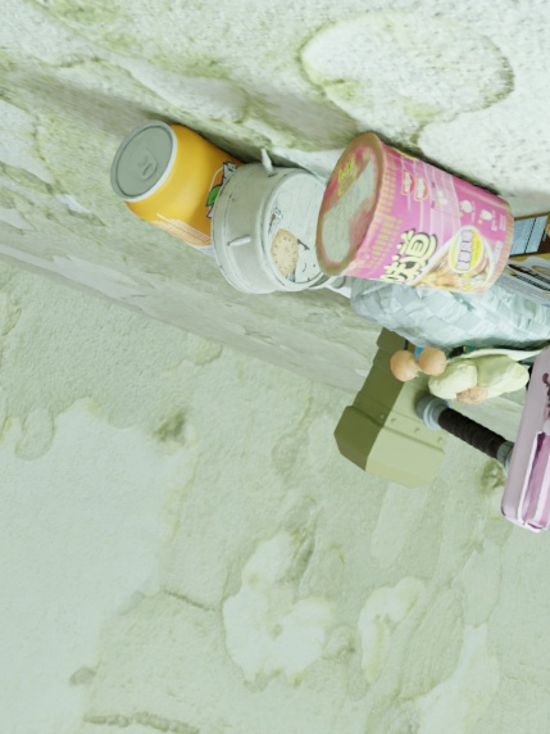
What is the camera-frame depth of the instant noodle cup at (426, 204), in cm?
78.4
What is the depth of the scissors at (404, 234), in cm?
88.0
